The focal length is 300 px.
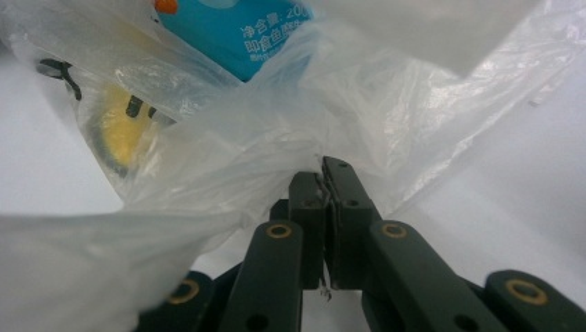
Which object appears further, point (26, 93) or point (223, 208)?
point (26, 93)

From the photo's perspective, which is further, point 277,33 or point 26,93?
point 26,93

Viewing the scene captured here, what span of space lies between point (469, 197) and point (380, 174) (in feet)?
0.115

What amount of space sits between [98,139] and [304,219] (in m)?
0.120

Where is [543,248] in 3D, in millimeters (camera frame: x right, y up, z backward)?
(78, -25, -92)

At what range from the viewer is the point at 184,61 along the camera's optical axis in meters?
0.147

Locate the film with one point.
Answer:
[264, 145]

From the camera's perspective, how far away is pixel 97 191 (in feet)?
0.410

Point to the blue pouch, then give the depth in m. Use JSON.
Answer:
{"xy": [250, 33], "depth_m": 0.126}

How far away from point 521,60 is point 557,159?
4.0 cm

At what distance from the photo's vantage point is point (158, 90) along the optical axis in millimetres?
140

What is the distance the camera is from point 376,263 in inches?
2.49

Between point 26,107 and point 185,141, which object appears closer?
point 185,141

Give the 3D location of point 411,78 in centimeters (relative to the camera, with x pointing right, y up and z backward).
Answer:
(4.7, 3.5, -11.9)

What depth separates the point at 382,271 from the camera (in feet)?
0.199

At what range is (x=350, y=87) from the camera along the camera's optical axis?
4.71 inches

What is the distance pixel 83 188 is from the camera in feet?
0.426

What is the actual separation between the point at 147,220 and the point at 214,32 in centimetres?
8.2

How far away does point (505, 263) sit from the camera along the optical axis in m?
0.092
